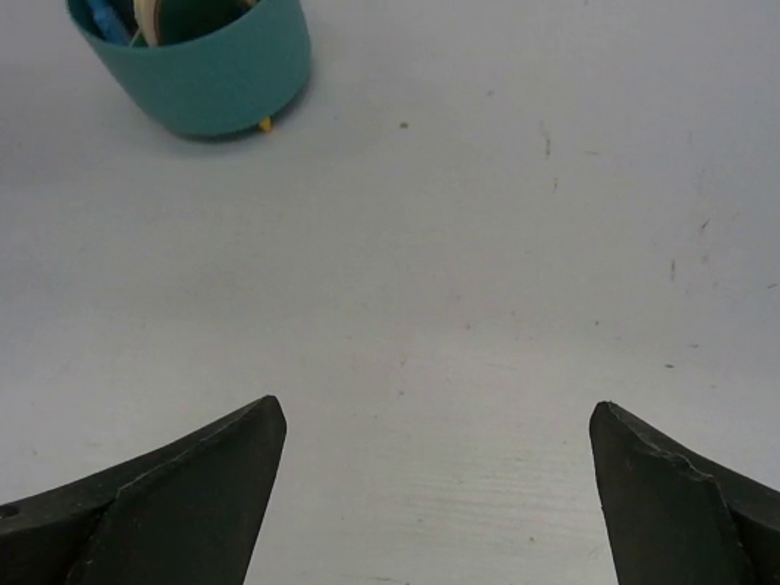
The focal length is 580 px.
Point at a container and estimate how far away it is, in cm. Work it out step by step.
Pixel: (209, 70)
Opposite edges: (104, 64), (309, 64)
Apparent size = 309 − 104 = 205 px
Physical size ≈ 13.7 cm
Distance = focal length × physical size / apparent size = 580 × 13.7 / 205 = 38.8 cm
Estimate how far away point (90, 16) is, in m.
0.398
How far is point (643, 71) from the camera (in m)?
0.453
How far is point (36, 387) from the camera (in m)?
0.374
